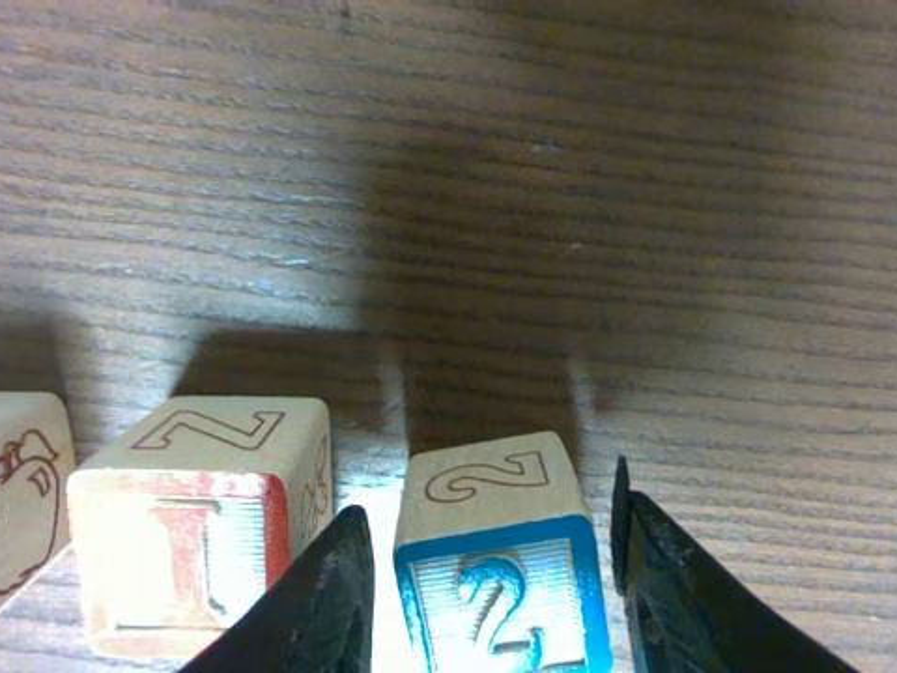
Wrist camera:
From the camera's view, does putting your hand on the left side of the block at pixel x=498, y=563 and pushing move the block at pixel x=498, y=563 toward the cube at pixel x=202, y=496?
No.
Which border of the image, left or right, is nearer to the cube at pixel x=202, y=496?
Left.
